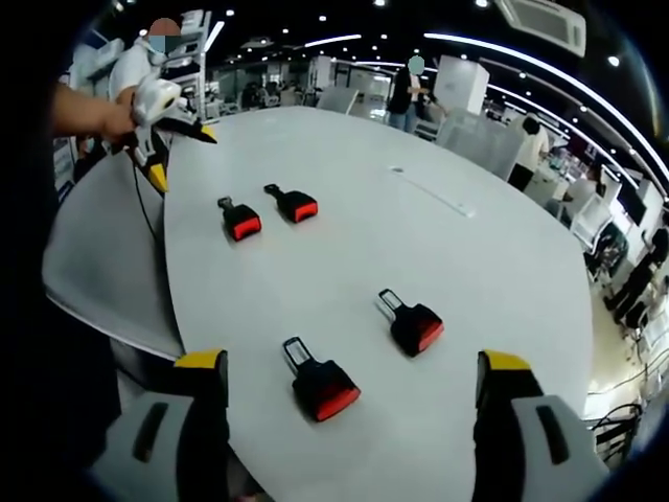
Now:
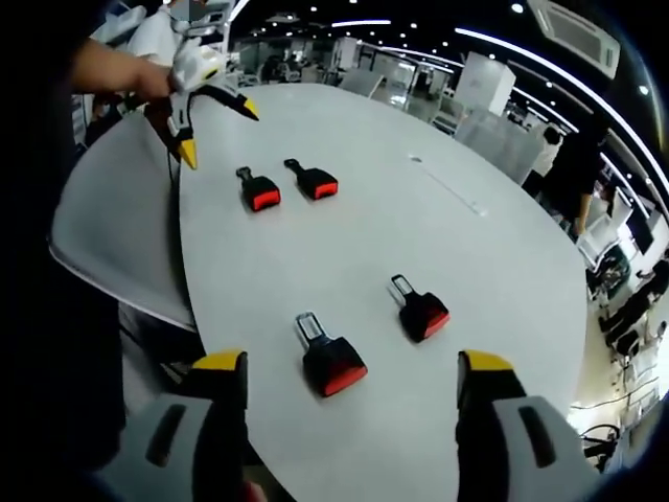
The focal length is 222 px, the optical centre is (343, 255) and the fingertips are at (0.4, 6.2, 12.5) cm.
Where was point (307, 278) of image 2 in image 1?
[292, 302]
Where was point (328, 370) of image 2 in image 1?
[319, 395]
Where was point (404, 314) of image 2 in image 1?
[394, 329]
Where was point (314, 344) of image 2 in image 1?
[303, 369]
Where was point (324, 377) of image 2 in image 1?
[316, 402]
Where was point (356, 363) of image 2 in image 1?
[348, 385]
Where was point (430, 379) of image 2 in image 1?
[430, 392]
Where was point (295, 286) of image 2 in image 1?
[280, 310]
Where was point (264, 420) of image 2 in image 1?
[263, 448]
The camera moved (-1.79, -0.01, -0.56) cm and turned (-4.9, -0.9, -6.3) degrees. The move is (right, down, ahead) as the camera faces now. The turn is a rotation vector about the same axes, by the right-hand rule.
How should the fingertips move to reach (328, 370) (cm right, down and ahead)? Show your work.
In image 1: (319, 395)
Lens distortion: too large to triangulate
Depth ≈ 17.6 cm
Right of the camera ≈ -1.3 cm
Down from the camera ≈ 10.1 cm
Offset = (right, down, depth) − fingertips = (-1.3, 10.1, 17.6) − (0.4, 6.2, 12.5) = (-1.7, 3.9, 5.1) cm
Between the fingers? no
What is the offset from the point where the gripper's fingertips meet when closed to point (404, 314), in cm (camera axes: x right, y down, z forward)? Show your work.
In image 1: (394, 329)
Lens distortion: small
Corrected for the turn = (394, 329) rotated by (4.9, 0.9, 6.3) degrees = (389, 314)
Shift in x = 389 − 404 = -15 px
Pixels from centre = 389 − 343 = 46 px
Depth = (focal length × move right − pixels from centre × move ahead) ÷ shift = (222 × (-1.79) − 46 × (-0.56)) ÷ (-15) = (-397.38 − (-25.76)) ÷ (-15) = -371.62 ÷ (-15) = 24.8 cm
Right of the camera ≈ 7.1 cm
Down from the camera ≈ 6.9 cm
Offset = (right, down, depth) − fingertips = (7.1, 6.9, 24.8) − (0.4, 6.2, 12.5) = (6.7, 0.7, 12.3) cm
Between the fingers? no
